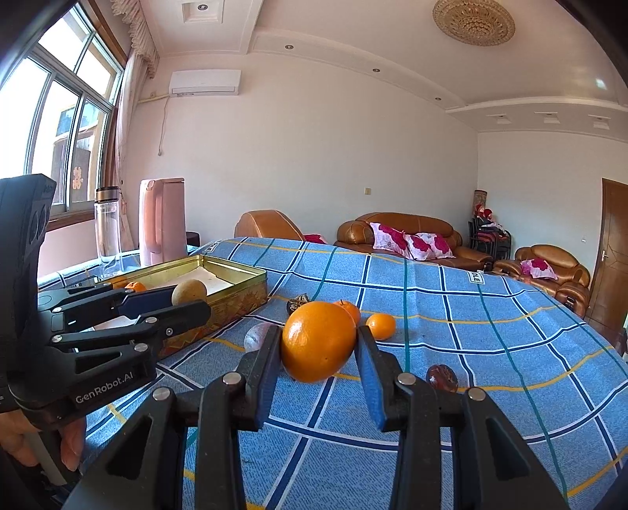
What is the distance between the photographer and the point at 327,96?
239.0cm

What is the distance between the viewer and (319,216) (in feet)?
9.196

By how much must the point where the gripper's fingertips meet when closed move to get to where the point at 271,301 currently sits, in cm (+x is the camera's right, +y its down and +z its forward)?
(-7.6, 1.6, 26.8)

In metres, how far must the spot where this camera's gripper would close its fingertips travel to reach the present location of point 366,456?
0.105

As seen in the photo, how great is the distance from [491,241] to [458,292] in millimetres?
3579

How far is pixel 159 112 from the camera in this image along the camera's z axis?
5.852 ft

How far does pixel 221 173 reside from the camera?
2294 mm

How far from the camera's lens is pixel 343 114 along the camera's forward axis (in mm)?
2528

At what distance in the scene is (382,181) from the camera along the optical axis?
9.680 ft

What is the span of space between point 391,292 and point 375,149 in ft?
9.676

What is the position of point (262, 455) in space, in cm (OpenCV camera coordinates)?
(-3.9, 13.2, 13.2)

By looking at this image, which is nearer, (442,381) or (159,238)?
(442,381)

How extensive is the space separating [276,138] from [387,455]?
2.798m

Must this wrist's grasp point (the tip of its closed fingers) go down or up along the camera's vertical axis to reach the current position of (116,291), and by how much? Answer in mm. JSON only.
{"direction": "up", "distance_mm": 21}

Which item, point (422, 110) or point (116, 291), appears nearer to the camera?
point (116, 291)

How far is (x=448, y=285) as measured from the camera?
0.406 metres

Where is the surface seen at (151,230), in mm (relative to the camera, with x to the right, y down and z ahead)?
(-353, -84, 423)

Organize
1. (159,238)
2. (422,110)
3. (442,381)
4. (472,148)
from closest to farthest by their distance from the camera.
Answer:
(442,381)
(159,238)
(422,110)
(472,148)

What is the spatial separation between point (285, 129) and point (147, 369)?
2826mm

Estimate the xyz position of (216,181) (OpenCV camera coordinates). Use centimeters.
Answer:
(-106.8, -94.9, 229.9)

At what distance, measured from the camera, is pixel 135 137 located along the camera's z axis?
1.765 metres

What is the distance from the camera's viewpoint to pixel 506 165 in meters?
2.937

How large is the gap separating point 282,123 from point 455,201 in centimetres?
300.7

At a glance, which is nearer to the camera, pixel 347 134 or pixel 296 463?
pixel 296 463

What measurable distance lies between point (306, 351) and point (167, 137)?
2.835m

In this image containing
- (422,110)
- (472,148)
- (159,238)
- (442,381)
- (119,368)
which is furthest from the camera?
(472,148)

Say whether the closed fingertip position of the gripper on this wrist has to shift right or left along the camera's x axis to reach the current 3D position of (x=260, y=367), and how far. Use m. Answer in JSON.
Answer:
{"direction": "left", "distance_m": 0.023}
